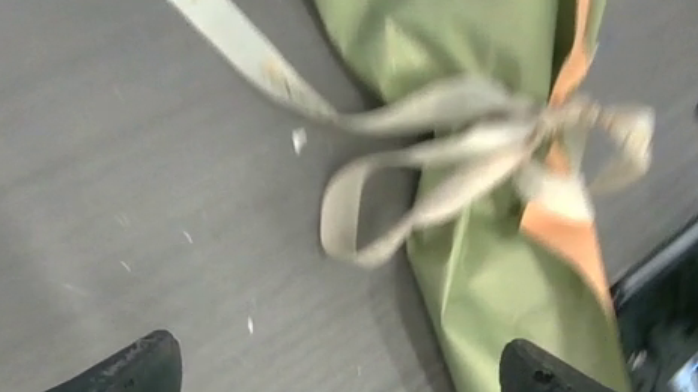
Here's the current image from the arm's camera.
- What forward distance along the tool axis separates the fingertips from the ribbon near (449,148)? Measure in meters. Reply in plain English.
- 0.185 metres ahead.
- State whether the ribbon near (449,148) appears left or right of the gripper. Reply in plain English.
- Hmm, right.
